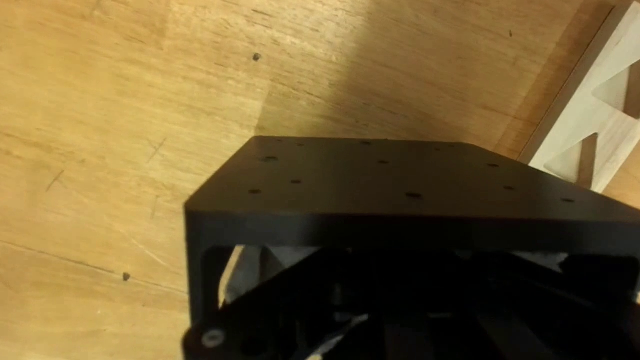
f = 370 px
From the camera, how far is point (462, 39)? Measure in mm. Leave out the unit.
216
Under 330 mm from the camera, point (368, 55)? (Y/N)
Y
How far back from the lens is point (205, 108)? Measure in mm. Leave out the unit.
223
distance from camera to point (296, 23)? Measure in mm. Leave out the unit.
211
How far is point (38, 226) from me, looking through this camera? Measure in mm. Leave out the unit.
240
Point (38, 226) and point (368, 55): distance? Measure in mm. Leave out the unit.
237
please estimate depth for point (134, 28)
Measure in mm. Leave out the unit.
210
